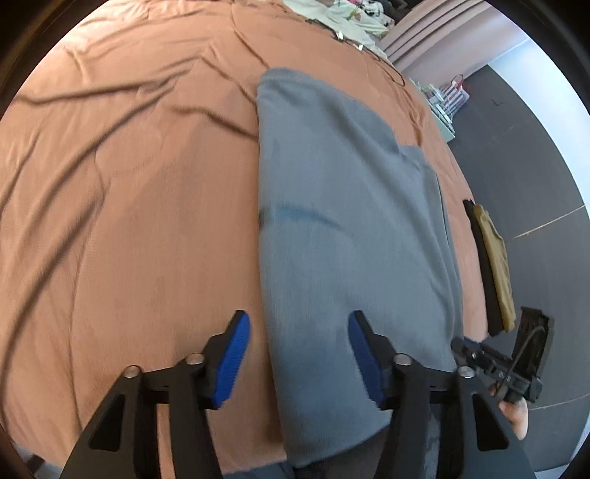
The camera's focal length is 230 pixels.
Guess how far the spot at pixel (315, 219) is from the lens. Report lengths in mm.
157
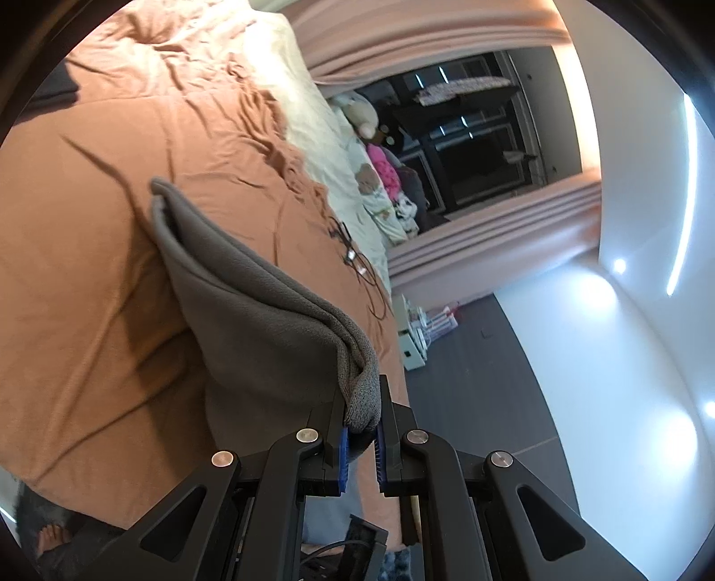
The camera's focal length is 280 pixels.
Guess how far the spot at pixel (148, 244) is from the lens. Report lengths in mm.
245
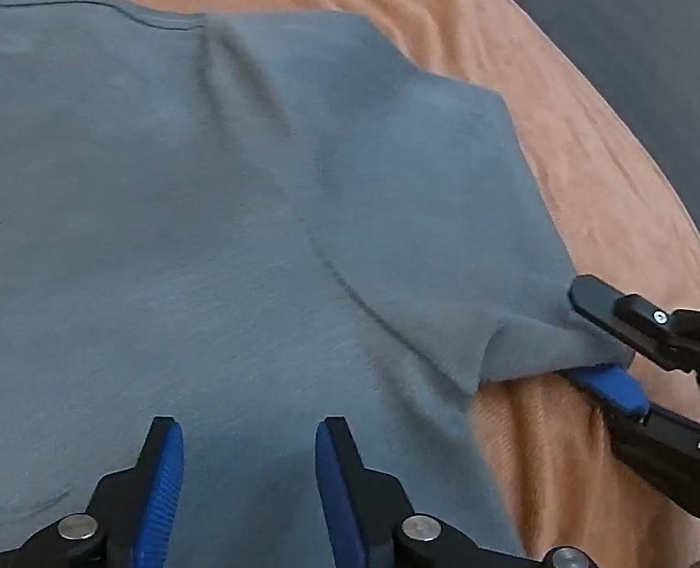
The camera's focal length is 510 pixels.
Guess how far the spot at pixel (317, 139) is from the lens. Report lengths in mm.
190
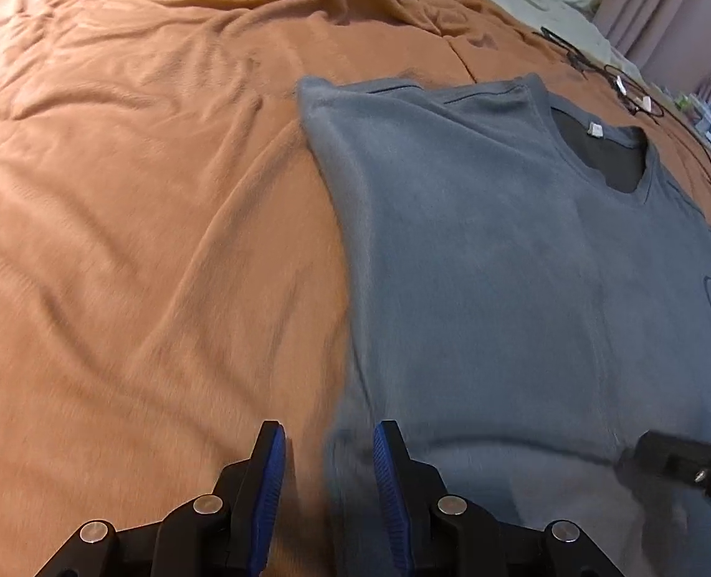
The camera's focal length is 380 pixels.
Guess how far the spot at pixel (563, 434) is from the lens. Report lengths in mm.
140
